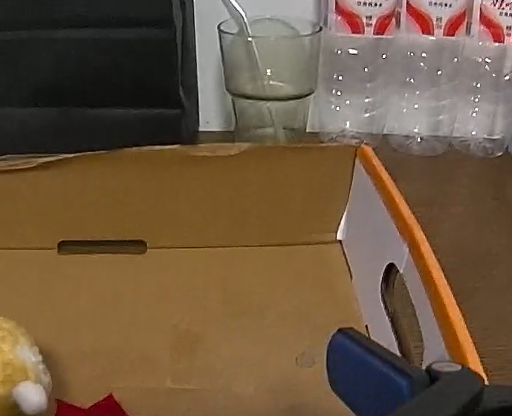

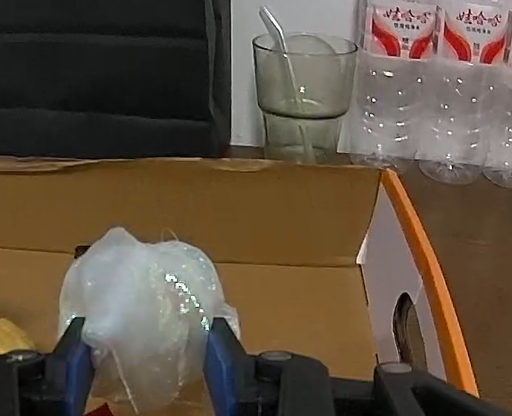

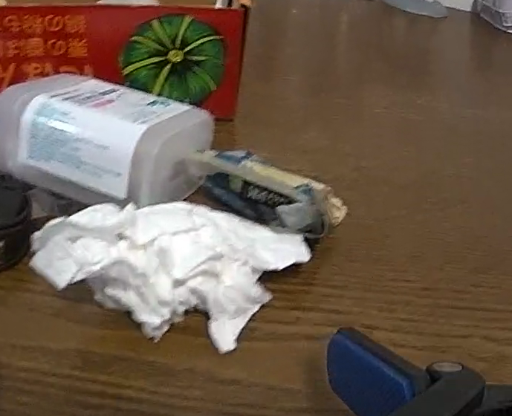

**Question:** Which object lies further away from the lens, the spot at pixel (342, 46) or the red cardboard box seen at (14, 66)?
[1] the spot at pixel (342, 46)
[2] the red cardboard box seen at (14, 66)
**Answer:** 1

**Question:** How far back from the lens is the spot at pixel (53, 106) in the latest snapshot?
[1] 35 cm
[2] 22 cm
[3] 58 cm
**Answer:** 2

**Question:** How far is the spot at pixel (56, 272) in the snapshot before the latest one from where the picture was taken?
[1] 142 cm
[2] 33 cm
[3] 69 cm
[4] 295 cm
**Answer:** 2

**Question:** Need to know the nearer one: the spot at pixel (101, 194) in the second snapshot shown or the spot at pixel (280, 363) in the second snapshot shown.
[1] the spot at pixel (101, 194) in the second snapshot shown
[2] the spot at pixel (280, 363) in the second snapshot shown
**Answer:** 2

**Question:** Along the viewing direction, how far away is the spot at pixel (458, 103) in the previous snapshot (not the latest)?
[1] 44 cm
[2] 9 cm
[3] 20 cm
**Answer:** 1

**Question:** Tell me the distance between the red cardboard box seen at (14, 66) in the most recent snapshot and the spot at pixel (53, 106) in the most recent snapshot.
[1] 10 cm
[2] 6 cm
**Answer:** 1

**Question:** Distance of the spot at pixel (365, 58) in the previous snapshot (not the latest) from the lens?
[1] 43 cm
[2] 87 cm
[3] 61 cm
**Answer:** 1

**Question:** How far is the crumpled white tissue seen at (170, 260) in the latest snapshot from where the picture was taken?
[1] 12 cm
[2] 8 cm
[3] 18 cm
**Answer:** 3

